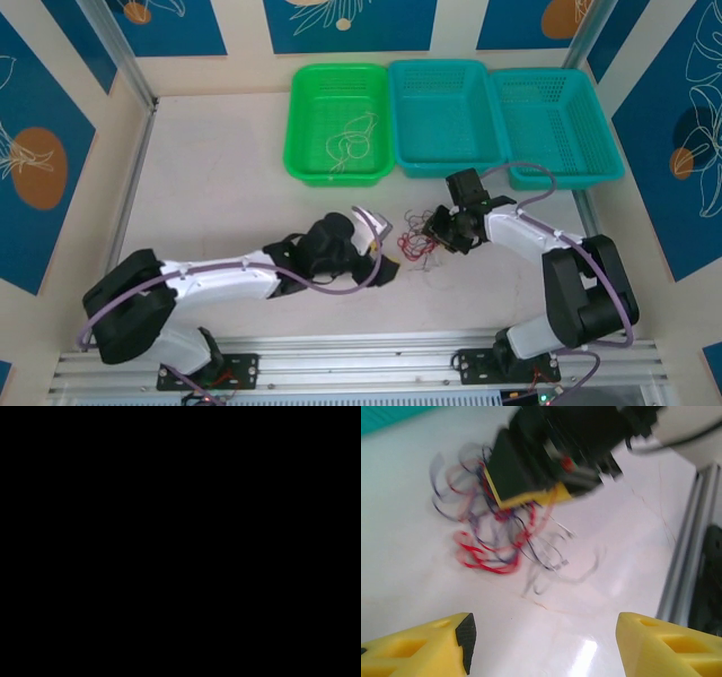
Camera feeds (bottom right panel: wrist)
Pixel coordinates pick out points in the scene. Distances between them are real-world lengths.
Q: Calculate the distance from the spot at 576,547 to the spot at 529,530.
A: Somewhere around 59 millimetres.
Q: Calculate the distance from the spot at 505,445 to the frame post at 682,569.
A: Somewhere around 279 millimetres.
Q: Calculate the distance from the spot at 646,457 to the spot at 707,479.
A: Somewhere around 155 millimetres.
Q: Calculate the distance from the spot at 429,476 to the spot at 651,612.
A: Somewhere around 294 millimetres.
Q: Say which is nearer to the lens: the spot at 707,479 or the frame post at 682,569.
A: Looks like the frame post at 682,569.
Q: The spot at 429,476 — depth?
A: Approximately 246 millimetres.
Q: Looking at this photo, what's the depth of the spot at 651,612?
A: It's 251 millimetres away.
